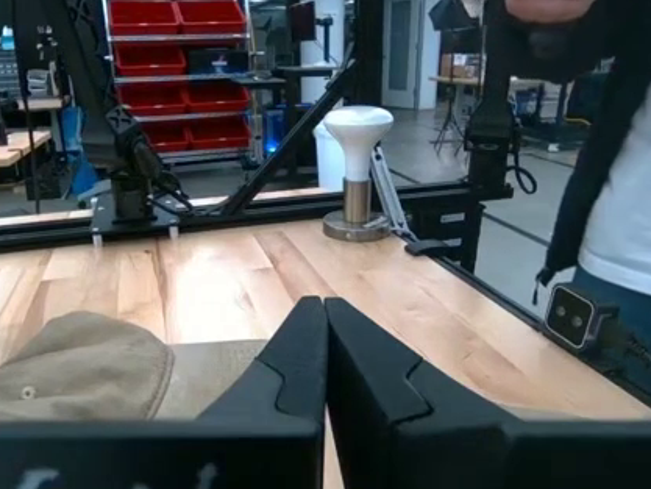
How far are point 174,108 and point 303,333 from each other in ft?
13.68

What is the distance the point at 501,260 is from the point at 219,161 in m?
2.35

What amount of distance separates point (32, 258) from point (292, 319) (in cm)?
67.7

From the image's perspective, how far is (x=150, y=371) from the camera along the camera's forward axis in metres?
0.35

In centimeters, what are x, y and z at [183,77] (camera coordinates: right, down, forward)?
(-112.8, -132.3, 388.8)

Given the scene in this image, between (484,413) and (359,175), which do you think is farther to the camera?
(359,175)

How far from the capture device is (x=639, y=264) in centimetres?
60.5

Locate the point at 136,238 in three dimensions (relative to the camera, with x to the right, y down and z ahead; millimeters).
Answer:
(-279, -9, 723)

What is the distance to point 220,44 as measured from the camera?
3.97 metres

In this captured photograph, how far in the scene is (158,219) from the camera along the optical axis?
0.74m

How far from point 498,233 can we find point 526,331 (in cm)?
305.0

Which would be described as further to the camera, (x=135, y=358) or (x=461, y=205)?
(x=461, y=205)

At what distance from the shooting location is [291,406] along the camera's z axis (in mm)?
62

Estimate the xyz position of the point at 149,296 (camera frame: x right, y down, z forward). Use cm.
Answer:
(-19.7, 5.7, 54.8)

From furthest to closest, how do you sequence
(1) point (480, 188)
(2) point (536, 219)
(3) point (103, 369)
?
1. (2) point (536, 219)
2. (1) point (480, 188)
3. (3) point (103, 369)

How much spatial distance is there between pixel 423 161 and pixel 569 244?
3.75m

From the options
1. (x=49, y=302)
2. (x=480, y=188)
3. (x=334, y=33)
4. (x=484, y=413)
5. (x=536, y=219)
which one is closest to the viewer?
(x=484, y=413)

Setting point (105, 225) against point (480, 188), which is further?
point (480, 188)

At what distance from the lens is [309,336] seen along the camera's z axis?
0.08m

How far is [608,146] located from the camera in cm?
60.9

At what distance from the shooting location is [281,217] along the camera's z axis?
2.644ft

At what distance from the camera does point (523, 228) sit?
342.8 centimetres

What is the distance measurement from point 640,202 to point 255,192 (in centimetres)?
50.7
